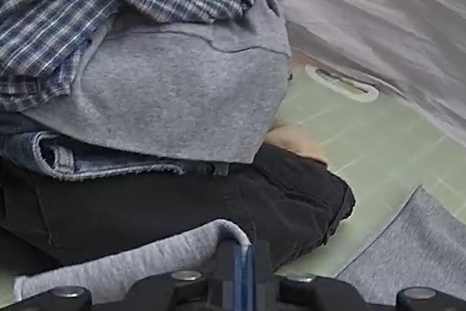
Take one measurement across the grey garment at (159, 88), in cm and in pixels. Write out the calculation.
Real size ≈ 10.1 cm
Edge pixels: (144, 16), (174, 158)
Size in the image = √((174 - 144)² + (158 - 16)²) = 145 px
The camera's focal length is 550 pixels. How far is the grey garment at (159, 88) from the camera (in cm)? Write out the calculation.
Depth = focal length × real size / size in the image = 550 × 10.1 / 145 = 38.3 cm
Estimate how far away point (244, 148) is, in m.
0.40
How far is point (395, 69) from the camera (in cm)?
71.6
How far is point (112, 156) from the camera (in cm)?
35.9
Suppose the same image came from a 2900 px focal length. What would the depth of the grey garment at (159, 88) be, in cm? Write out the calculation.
Depth = focal length × real size / size in the image = 2900 × 10.1 / 145 = 202.0 cm
